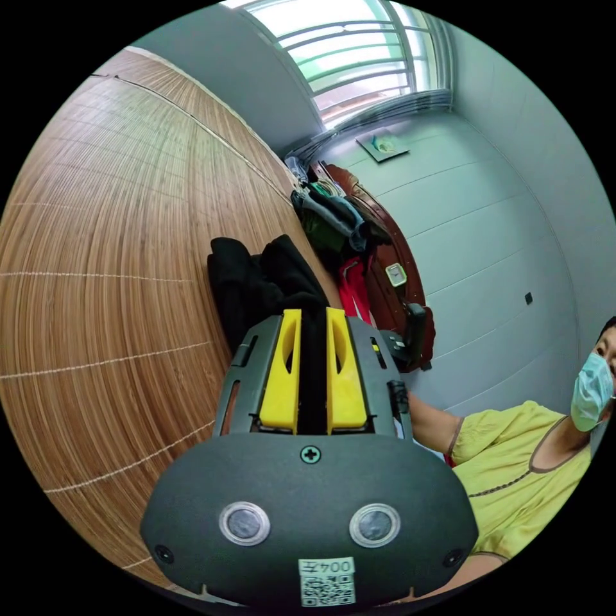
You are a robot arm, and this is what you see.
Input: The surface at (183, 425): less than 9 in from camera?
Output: yes
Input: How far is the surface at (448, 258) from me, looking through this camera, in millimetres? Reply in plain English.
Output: The surface at (448, 258) lies at roughly 1411 mm from the camera.
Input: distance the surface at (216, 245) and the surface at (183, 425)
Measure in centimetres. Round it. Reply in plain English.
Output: The distance separating the surface at (216, 245) and the surface at (183, 425) is roughly 20 cm.
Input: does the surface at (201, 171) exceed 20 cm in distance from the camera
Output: yes
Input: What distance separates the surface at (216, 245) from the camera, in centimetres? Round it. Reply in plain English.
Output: Along the camera's viewing axis, the surface at (216, 245) is 20 cm out.
